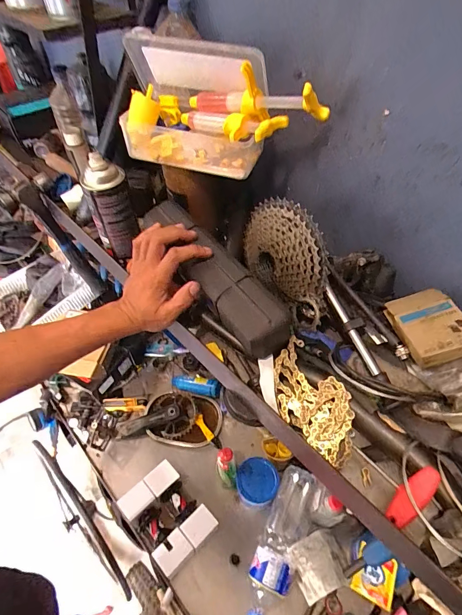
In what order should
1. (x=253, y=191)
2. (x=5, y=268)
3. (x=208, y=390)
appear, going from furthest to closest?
1. (x=5, y=268)
2. (x=208, y=390)
3. (x=253, y=191)

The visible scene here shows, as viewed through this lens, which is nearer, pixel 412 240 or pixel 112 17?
pixel 412 240

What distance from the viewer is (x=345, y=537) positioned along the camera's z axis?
0.812 metres

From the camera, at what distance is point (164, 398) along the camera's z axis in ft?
3.399

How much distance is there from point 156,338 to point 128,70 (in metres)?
0.817

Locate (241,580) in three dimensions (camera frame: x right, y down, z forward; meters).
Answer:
(0.025, 0.613, 0.786)

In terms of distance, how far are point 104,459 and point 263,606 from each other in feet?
1.667

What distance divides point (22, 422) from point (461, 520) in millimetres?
1980

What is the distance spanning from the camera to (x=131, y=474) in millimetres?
935

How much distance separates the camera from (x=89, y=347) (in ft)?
1.503

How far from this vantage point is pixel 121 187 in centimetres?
49.2

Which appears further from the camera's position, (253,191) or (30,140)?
(30,140)

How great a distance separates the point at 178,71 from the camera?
501 millimetres

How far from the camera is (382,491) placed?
1.244 ft

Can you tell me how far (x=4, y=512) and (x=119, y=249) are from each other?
5.478 feet

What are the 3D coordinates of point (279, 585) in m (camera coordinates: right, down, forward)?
(0.099, 0.564, 0.710)

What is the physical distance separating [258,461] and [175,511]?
0.228 meters

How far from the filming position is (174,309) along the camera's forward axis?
0.450 m

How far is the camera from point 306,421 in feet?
1.319

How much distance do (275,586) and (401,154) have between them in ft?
2.652

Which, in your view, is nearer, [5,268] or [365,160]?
[365,160]

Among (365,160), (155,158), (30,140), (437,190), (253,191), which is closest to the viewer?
(437,190)

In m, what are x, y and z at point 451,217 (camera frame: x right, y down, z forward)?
(0.249, -0.102, 0.397)
